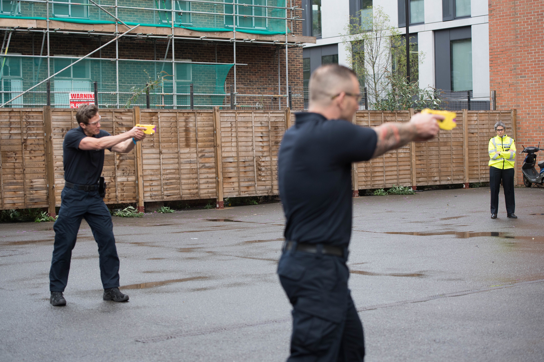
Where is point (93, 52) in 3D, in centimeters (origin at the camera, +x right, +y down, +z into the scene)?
(-621, -446, 2086)

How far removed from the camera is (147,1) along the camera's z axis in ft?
75.2

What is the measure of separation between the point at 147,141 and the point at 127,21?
8358mm

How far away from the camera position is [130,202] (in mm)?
16047

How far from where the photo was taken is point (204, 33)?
23.0 meters

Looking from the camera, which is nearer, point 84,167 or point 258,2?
point 84,167

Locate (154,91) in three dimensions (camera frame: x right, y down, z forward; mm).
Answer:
(-4179, -3201, 21406)

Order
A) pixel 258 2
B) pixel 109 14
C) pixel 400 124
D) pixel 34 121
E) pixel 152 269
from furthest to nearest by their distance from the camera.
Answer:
pixel 258 2, pixel 109 14, pixel 34 121, pixel 152 269, pixel 400 124

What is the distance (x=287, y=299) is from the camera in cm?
634

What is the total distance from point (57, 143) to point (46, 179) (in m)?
0.94

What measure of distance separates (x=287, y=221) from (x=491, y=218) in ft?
35.1

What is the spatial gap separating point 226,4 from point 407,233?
15933 mm

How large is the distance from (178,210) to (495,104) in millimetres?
12738

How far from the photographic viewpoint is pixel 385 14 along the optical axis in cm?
3319

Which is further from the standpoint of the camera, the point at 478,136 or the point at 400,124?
the point at 478,136

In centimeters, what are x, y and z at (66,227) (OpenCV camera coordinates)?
(-224, 51, 655)

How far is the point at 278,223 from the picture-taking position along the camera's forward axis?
1327 centimetres

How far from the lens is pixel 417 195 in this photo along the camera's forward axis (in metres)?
19.3

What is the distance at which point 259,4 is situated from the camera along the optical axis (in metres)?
25.3

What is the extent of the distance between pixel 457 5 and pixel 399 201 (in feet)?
62.0

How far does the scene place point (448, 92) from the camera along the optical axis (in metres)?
31.2

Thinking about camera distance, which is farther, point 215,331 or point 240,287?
point 240,287

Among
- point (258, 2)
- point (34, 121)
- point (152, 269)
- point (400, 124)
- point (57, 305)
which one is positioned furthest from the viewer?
point (258, 2)
